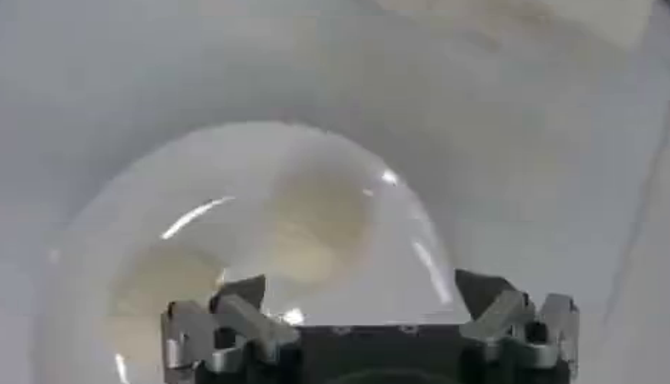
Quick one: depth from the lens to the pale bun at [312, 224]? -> 377 mm
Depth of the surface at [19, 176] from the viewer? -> 321 mm
